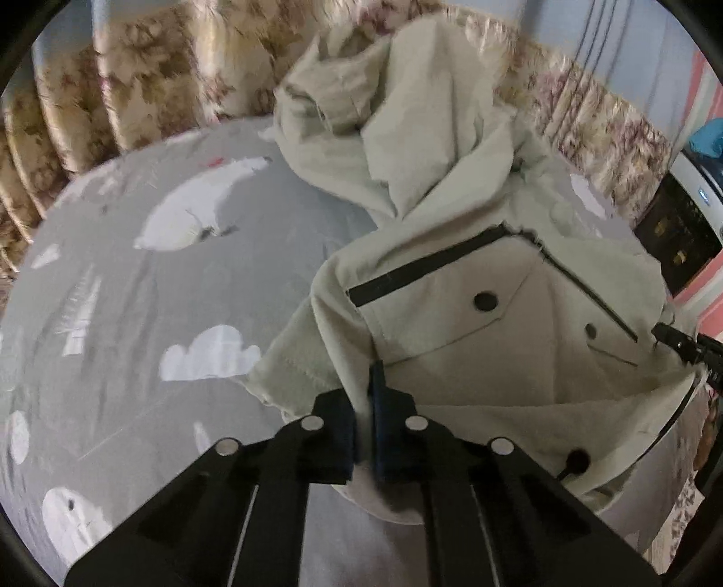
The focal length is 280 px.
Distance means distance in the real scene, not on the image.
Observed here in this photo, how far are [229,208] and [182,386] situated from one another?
0.535 feet

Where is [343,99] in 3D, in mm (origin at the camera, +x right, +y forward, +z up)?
(-16, 198, 172)

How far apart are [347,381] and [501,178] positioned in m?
0.189

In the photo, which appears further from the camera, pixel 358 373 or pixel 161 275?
pixel 161 275

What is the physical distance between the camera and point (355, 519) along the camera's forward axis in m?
0.114

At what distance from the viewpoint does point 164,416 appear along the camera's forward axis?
0.129 m

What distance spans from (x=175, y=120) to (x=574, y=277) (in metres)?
0.679

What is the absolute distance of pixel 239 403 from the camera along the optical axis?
0.143m

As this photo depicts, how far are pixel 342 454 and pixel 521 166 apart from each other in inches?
13.60

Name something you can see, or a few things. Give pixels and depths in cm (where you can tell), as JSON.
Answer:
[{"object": "curtain", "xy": [149, 77]}, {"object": "ribbed cuff", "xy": [326, 104], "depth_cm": 19.7}, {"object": "bed", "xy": [136, 280], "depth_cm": 17.6}, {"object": "jacket", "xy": [475, 289], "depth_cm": 15.7}]

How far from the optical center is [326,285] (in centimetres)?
14.0

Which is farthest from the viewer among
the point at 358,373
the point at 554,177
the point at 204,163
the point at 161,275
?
the point at 554,177

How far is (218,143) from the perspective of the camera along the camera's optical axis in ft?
0.980

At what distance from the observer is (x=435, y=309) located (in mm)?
148

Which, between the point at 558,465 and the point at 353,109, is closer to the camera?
the point at 558,465

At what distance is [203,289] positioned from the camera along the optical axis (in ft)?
0.592

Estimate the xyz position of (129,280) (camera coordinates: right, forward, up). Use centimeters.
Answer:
(-19.7, 17.5, 1.3)

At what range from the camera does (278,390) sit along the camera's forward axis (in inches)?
4.96
